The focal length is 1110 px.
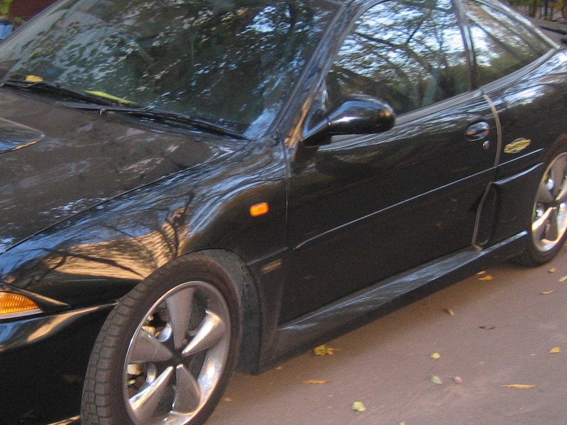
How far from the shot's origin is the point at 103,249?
140 inches

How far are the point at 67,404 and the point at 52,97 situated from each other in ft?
4.79

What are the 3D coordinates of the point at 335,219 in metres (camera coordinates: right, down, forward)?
(0.21, 0.03, 4.42)

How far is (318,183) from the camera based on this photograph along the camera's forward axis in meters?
4.31

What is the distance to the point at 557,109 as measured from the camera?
5.86 m

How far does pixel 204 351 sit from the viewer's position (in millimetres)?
4040

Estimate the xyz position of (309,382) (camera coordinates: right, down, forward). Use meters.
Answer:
(0.11, 0.71, 4.71)

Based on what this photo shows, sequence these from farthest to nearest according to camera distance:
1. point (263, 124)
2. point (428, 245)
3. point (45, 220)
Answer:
point (428, 245) → point (263, 124) → point (45, 220)

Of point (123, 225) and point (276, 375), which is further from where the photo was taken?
point (276, 375)

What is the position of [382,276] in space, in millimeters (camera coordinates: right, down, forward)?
(420, 275, 4809)

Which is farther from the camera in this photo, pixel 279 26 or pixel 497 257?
pixel 497 257

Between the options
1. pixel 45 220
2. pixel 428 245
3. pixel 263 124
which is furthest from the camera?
pixel 428 245

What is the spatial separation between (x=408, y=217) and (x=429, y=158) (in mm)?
274

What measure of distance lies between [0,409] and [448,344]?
246 cm

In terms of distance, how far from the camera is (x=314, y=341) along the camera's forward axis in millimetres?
4463

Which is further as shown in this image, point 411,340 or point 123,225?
point 411,340

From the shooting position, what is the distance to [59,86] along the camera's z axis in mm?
4557

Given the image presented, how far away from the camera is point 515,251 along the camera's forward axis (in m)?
5.81

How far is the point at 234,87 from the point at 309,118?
340 millimetres

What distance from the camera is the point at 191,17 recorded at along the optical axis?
4.71 m

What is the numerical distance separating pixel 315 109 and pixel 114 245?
3.65 ft

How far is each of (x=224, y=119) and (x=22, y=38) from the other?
1294mm

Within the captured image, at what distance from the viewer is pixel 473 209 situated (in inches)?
208
